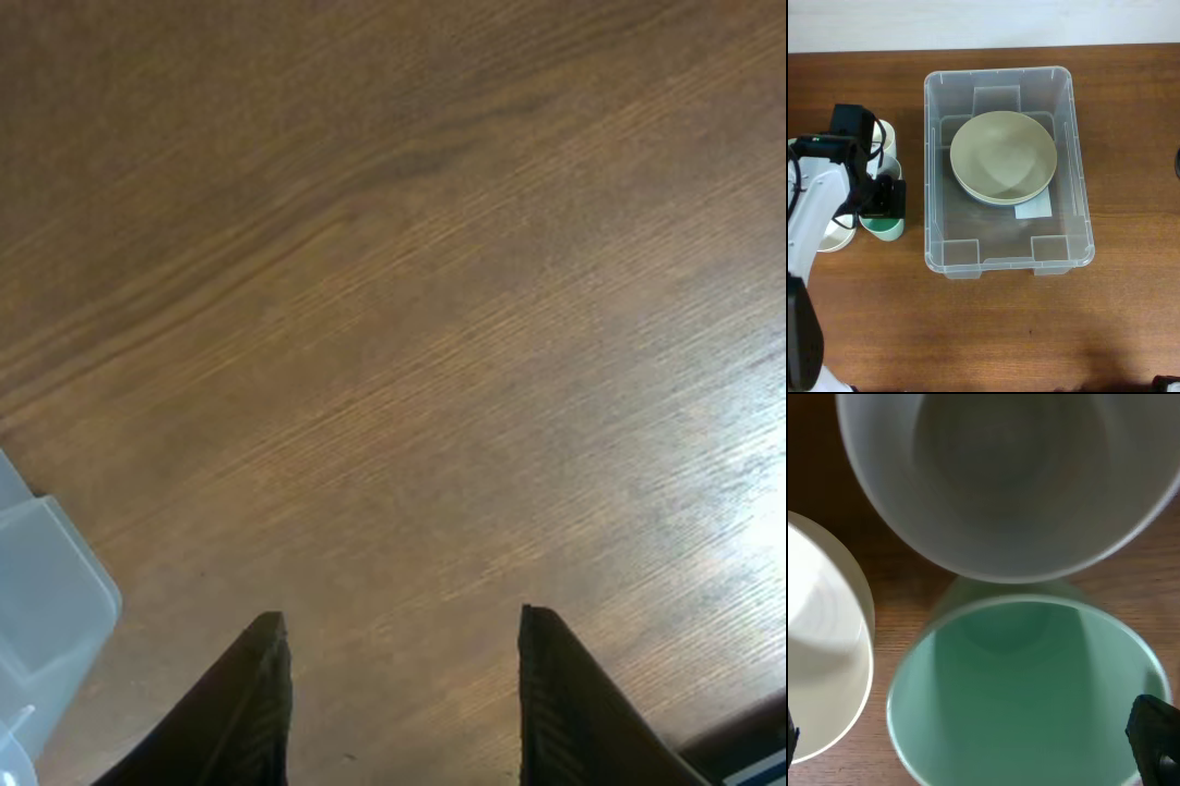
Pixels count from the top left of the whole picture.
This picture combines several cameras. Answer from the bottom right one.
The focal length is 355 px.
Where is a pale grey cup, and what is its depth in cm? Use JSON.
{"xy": [1024, 469], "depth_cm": 15.4}
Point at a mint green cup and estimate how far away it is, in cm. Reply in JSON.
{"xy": [1024, 688], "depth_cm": 16.2}
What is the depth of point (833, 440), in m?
0.154
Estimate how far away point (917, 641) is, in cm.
9.1
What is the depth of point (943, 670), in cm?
15.3
